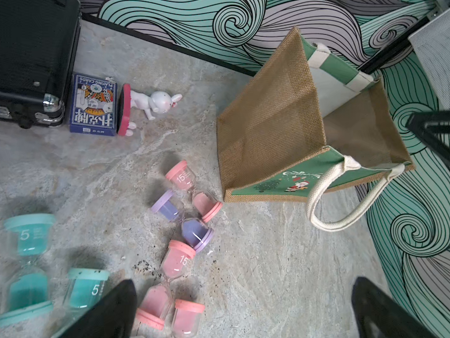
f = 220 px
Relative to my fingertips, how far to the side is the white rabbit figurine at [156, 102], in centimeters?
I'd say 15.3 cm to the left.
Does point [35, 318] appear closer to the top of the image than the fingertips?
No.
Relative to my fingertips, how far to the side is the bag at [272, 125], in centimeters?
I'd say 4.5 cm to the right.
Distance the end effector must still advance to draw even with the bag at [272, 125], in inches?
That'd be 10.1 in.
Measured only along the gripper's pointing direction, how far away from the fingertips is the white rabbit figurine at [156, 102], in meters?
It's 0.322 m.
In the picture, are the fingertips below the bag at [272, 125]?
Yes.
